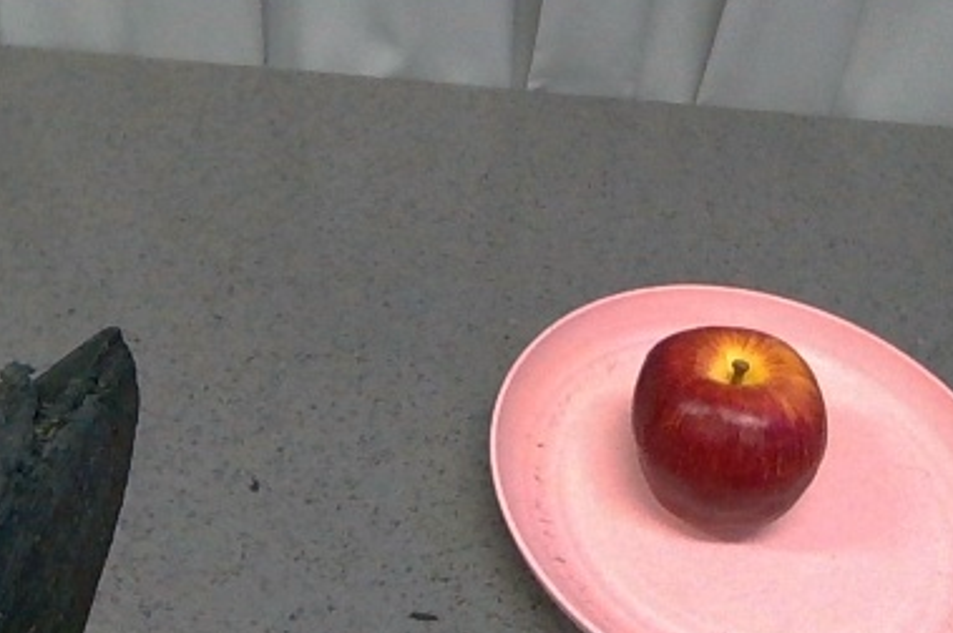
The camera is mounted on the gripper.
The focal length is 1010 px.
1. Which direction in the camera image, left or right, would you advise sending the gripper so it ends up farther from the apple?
left
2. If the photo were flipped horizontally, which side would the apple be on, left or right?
left
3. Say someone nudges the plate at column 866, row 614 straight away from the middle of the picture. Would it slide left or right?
right
